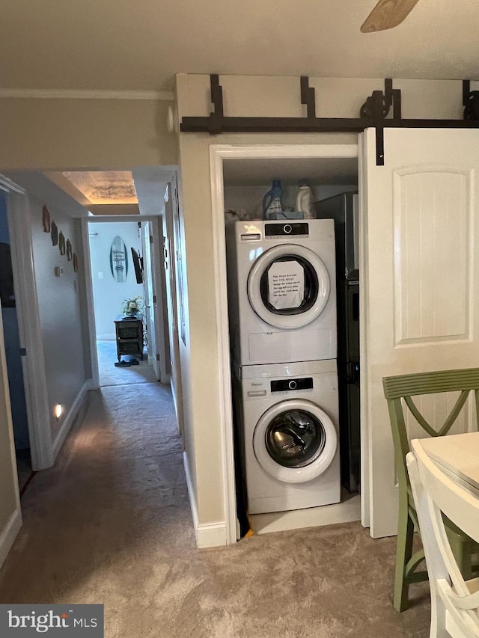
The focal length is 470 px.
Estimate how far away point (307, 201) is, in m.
2.650
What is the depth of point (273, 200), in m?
2.672
